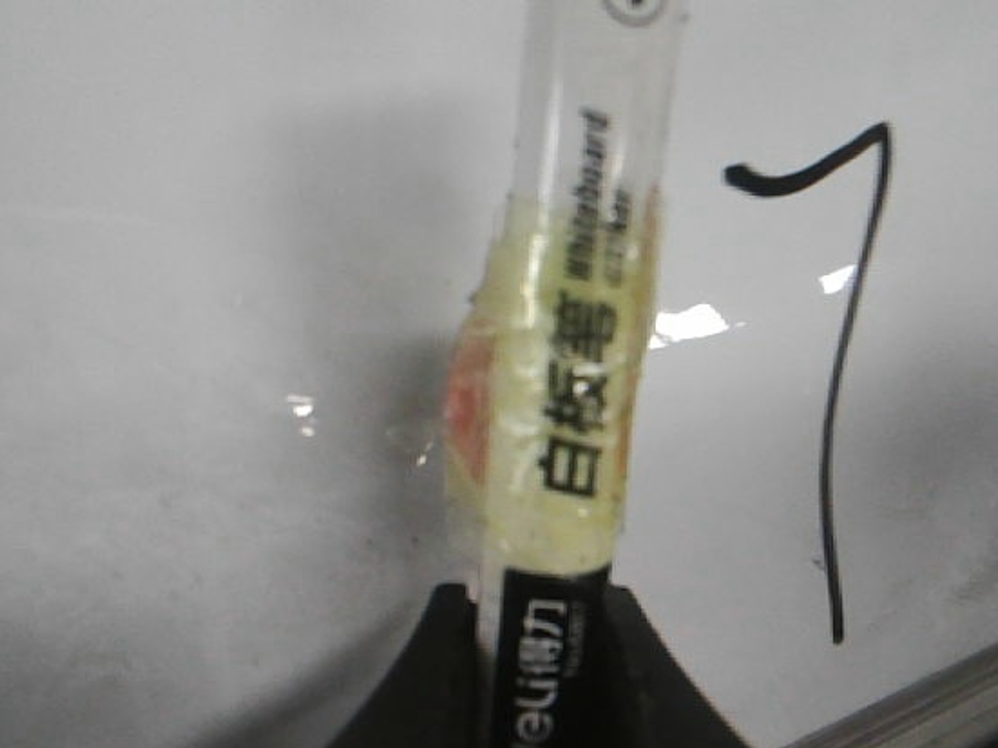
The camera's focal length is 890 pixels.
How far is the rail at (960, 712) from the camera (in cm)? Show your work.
True size: about 1.8 cm
Endpoints: (941, 673), (976, 744)
Size in the image = sqrt((976 - 941)^2 + (744 - 673)^2) = 79 px
Distance from the camera = focal length * true size / size in the image = 890 * 1.8 / 79 = 20.3 cm
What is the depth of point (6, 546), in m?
0.12
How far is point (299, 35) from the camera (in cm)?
12.6
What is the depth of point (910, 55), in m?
0.17
